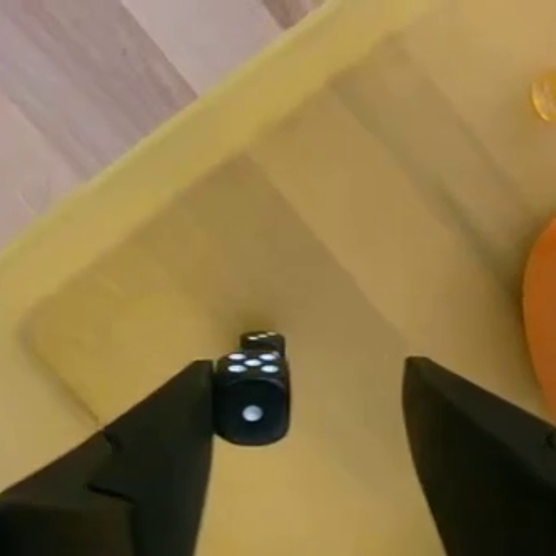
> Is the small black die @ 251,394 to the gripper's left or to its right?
That's left.
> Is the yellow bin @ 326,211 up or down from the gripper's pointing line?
You'd move up.
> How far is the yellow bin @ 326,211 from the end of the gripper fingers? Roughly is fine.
I'd put it at 0.08 m.
